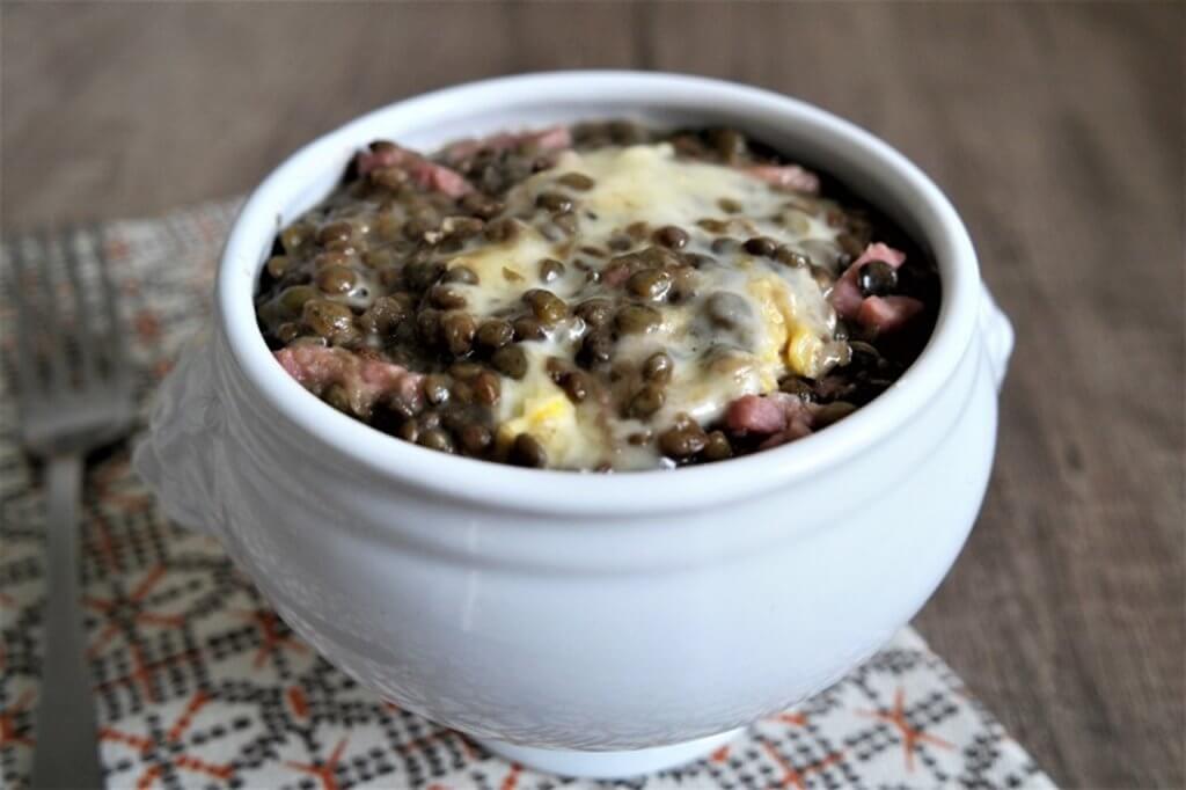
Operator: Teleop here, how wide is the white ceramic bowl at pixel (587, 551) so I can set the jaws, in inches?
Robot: about 5 in
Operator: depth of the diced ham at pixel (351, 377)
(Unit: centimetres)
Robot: about 33 cm
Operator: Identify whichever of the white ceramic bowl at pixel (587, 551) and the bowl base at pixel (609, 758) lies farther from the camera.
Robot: the bowl base
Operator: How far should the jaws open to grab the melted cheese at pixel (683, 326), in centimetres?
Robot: about 6 cm
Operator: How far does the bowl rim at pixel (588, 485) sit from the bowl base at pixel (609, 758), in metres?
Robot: about 0.08 m
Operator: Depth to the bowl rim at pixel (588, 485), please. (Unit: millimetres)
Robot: about 296 mm
